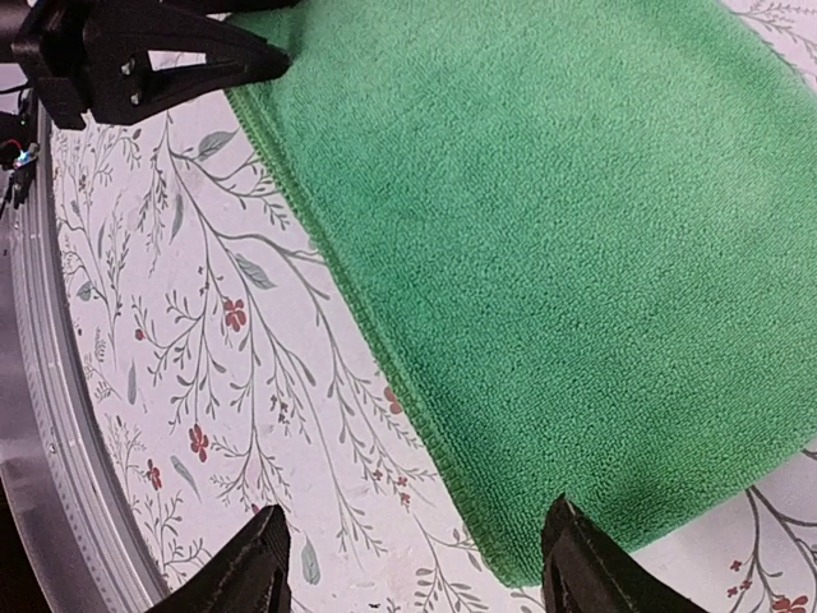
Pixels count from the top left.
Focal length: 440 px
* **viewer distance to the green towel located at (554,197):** 11.2 cm
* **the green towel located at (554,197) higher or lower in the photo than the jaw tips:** Higher
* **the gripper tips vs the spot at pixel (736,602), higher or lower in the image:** Higher
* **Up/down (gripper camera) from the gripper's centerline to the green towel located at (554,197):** Up
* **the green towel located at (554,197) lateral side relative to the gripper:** Right
